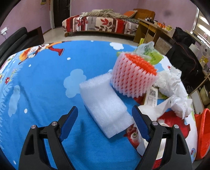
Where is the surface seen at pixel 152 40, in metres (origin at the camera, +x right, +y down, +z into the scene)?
(0.807, -0.782, 1.049)

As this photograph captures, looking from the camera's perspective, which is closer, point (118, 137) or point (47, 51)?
point (118, 137)

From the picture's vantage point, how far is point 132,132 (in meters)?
0.126

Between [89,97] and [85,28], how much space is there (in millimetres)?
2082

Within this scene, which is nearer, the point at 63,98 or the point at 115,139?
the point at 115,139

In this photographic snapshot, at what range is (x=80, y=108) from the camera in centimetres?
14.3

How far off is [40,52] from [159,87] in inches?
17.39

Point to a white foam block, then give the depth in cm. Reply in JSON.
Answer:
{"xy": [103, 103], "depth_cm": 11.6}

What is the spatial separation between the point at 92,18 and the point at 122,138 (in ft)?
6.924

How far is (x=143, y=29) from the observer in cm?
140.2

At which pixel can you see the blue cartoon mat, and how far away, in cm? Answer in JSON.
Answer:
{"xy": [39, 81], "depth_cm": 16.3}

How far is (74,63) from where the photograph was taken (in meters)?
0.212

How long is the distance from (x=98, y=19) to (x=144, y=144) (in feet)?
6.928

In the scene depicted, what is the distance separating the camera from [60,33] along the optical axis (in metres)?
1.935

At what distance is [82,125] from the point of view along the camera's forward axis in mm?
125

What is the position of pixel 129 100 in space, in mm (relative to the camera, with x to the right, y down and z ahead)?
(52, 30, 165)

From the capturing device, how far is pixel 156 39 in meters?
0.984

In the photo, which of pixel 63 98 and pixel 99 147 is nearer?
pixel 99 147

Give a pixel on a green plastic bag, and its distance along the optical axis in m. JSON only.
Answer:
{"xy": [148, 52], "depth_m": 0.155}

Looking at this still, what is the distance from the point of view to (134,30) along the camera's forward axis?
1.572 metres
